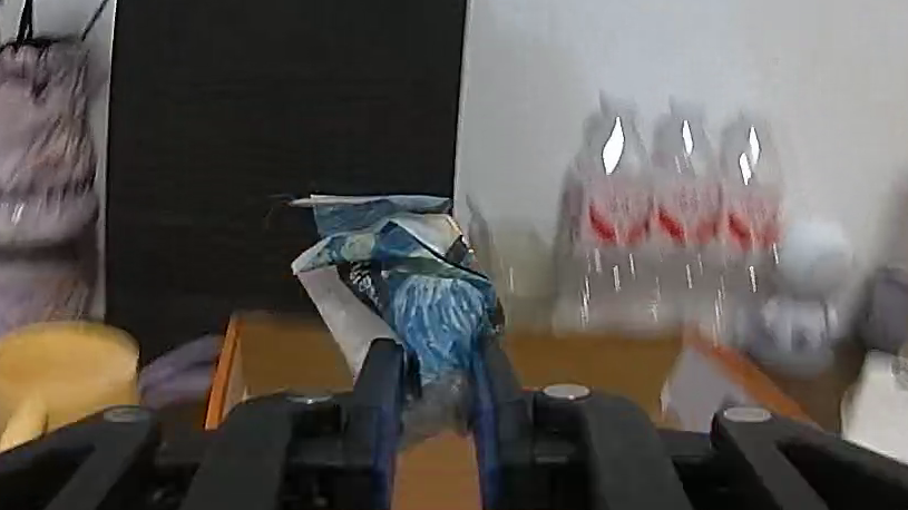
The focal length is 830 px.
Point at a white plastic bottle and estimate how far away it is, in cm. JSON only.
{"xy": [606, 203], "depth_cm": 65.3}
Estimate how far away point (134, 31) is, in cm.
54.7
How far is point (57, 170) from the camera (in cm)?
56.1
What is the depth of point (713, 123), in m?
0.702
